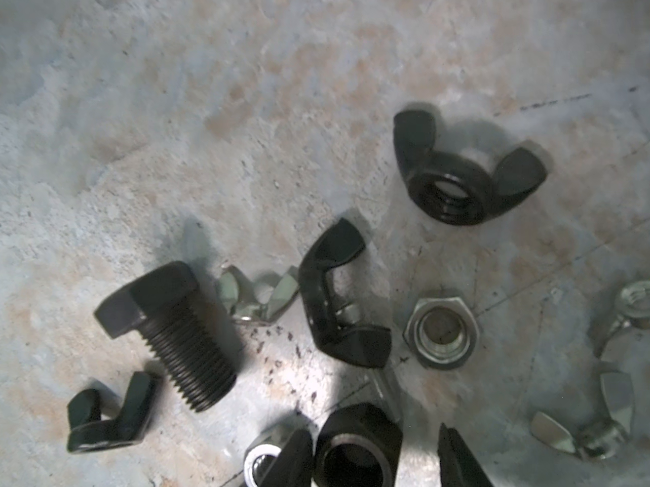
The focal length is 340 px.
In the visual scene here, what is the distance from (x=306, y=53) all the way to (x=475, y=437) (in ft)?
0.375

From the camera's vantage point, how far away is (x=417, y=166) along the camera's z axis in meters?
0.085

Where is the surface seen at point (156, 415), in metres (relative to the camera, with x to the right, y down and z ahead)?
(-0.059, 0.057, 0.127)

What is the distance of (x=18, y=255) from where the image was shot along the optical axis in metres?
0.140

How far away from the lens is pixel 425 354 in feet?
0.306

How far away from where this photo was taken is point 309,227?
0.104 m

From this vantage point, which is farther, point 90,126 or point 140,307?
point 90,126

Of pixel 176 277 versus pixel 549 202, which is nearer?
pixel 549 202

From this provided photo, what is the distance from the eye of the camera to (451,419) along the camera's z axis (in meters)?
0.095

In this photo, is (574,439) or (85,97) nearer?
(574,439)

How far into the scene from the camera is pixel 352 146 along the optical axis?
98 millimetres

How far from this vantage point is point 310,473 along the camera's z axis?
9.0 cm

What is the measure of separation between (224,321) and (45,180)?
0.081 m

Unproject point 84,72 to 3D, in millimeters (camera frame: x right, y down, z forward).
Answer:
(-78, -53, 125)

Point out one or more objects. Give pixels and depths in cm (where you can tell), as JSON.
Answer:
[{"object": "silver nut", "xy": [259, 459]}, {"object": "black hex nut", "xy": [357, 461], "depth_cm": 9.7}, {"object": "black bolt", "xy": [173, 332], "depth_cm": 10.4}]

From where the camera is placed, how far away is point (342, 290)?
102mm

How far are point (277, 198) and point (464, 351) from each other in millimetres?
68

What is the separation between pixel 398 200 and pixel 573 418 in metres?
0.073
